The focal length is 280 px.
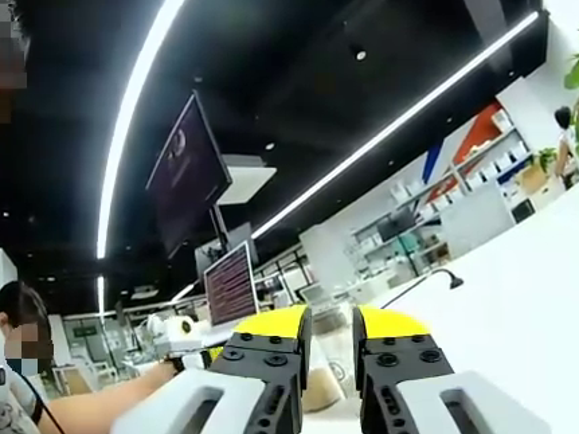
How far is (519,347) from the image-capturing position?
0.575 ft

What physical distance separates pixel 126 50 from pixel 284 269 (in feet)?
15.53

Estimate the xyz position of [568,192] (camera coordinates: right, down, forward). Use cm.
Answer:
(101.5, -4.5, 65.8)

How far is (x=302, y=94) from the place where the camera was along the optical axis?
3.04 meters

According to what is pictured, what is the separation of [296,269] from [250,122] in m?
3.24

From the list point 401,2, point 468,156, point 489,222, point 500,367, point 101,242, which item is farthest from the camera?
point 468,156

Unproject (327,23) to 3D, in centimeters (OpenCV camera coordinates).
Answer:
(29.8, -180.1, 218.8)

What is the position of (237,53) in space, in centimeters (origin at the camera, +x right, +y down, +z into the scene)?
(-53.5, -147.9, 227.2)

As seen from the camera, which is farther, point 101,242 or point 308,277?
point 308,277

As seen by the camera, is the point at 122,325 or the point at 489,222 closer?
the point at 489,222

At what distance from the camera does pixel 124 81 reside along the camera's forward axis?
2.02m

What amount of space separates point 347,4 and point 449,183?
389.3 centimetres

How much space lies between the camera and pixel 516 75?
11.519 ft

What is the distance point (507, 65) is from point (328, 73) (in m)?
3.48

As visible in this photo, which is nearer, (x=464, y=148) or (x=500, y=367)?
(x=500, y=367)

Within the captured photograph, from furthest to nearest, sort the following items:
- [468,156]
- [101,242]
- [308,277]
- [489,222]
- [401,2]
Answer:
[308,277] → [468,156] → [101,242] → [401,2] → [489,222]

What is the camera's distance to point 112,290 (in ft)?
17.79

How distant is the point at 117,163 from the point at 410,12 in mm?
3304

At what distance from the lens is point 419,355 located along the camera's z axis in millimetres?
68

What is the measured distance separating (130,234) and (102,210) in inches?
69.41

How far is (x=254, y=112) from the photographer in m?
3.09

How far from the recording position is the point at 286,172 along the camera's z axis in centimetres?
449.1

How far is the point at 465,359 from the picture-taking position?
227 mm
